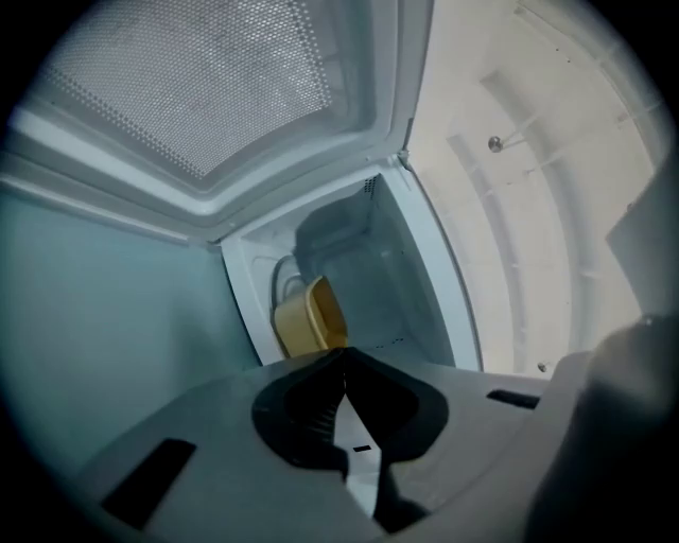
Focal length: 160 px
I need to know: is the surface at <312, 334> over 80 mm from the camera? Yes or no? Yes
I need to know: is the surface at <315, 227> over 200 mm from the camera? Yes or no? Yes
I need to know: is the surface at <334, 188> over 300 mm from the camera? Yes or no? No
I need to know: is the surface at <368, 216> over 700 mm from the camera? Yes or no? No
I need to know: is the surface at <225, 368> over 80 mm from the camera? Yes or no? Yes
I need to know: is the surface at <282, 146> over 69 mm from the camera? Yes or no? Yes
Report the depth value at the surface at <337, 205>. 232 mm
